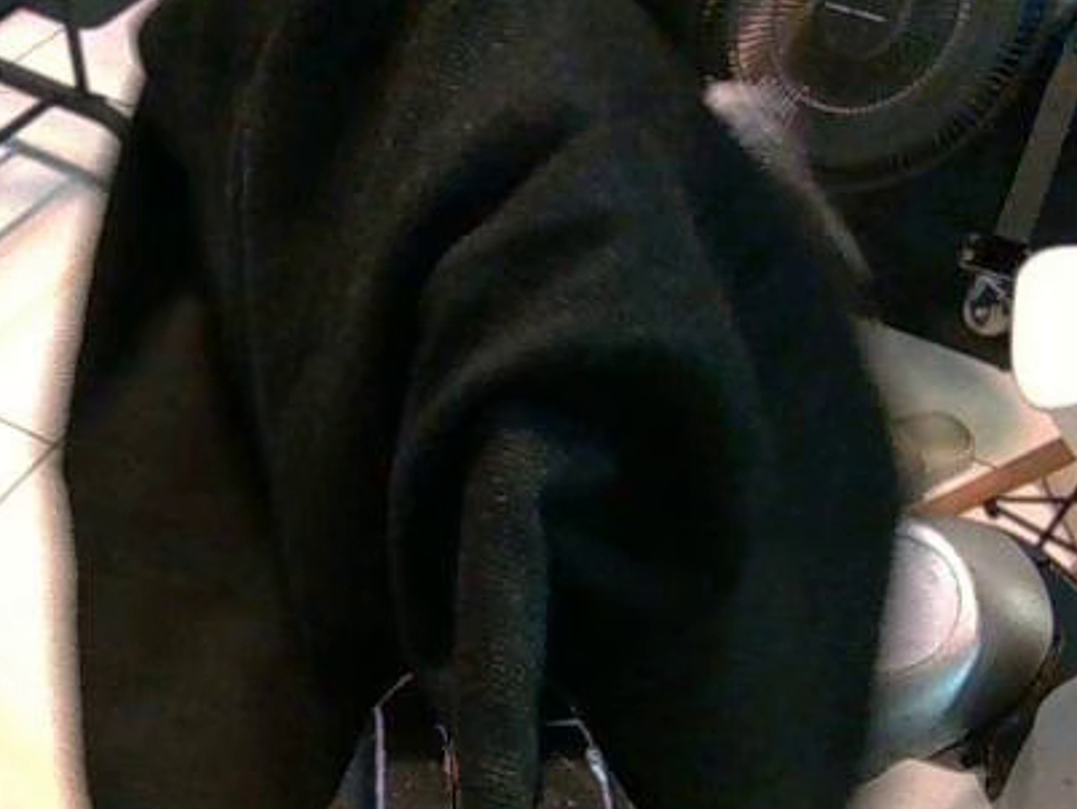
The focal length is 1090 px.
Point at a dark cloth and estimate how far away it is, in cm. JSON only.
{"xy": [472, 389], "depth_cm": 9.0}
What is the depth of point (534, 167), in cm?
10.1
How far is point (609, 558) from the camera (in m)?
0.10
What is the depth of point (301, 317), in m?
0.12
